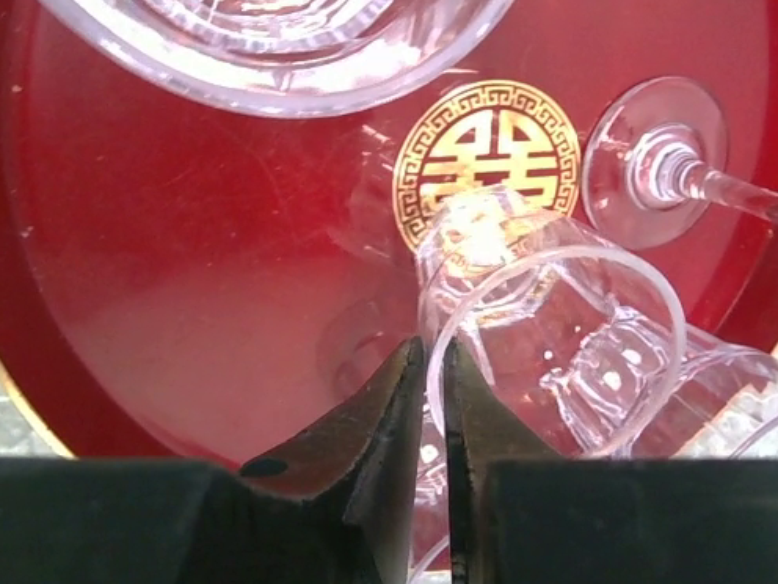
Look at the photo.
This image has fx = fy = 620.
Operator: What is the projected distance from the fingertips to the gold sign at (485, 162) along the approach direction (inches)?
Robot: 3.2 inches
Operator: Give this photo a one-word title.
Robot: Glassware
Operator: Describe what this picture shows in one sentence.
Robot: A dark gripper is at the rim of a clear glass, with other clear glassware around it on a red tray that has a round gold emblem.
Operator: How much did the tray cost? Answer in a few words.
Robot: Can't tell from the photo.
